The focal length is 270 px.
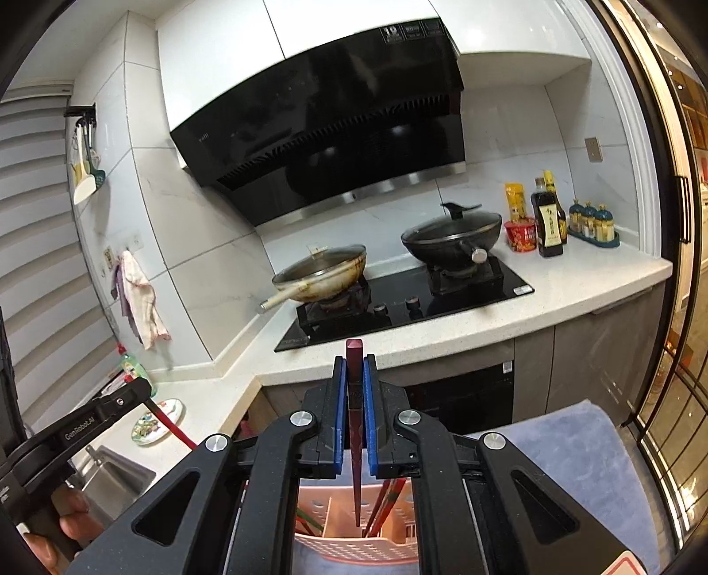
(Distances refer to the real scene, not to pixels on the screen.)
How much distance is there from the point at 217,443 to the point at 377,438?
0.151 ft

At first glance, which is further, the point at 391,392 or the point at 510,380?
the point at 510,380

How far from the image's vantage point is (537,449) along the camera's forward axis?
11.94 inches

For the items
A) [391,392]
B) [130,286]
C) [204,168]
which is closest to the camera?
[391,392]

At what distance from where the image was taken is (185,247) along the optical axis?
2.329 ft

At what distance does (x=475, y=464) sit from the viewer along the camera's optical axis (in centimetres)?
6.0

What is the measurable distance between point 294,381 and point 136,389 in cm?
55.2

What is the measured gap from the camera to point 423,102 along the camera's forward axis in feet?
2.151

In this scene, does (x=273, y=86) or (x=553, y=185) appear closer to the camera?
(x=273, y=86)

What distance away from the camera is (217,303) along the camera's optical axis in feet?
2.665

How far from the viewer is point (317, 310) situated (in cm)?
93.1

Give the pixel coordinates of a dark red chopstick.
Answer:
(355, 425)

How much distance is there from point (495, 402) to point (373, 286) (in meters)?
0.592

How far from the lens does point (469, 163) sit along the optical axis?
3.049 ft

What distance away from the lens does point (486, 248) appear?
2.307 feet

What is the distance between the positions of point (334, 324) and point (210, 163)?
2.185ft

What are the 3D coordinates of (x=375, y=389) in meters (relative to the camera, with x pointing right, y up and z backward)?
(0.007, -0.033, -0.094)

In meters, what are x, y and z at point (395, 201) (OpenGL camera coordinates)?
(0.159, 0.382, -1.034)
